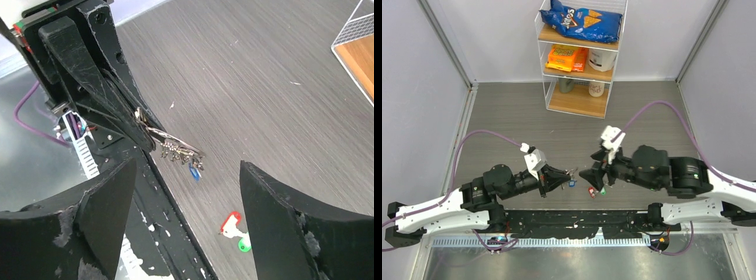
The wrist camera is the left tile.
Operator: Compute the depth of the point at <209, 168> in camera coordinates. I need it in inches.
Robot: About 19.9 inches.
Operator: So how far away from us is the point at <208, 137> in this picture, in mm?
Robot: About 530 millimetres.
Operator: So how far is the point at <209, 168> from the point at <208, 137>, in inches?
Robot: About 2.7 inches.
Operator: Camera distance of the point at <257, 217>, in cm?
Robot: About 10.8 centimetres.
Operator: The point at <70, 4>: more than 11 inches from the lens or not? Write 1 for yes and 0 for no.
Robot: 0
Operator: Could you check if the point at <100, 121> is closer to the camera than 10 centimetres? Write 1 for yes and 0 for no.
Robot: 0
